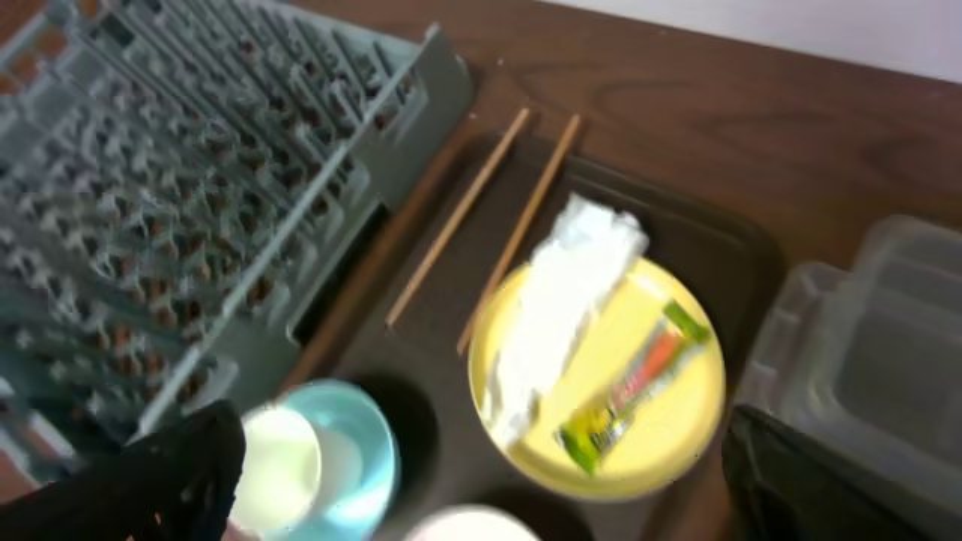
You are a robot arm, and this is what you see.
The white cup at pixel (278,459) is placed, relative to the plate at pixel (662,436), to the left in this shot.
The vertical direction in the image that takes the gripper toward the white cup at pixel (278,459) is down.
